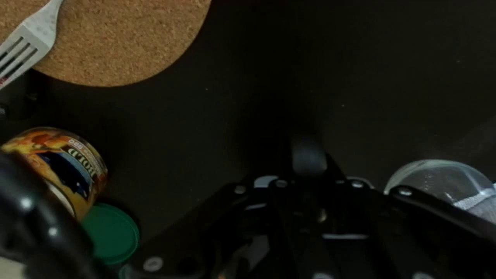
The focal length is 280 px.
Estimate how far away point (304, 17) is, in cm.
21.0
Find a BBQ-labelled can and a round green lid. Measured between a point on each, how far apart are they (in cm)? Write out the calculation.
BBQ-labelled can: pixel (64, 159), depth ≈ 22.0 cm
Round green lid: pixel (111, 228), depth ≈ 29.8 cm
Offset in the image plane ≈ 7.7 cm
Depth offset = 29.8 - 22.0 = 7.8 cm
Straight-line distance = √(offset in the image plane² + depth offset²) = √(7.7² + 7.8²) = 11.0 cm
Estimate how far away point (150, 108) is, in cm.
24.1
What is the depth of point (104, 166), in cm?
26.0
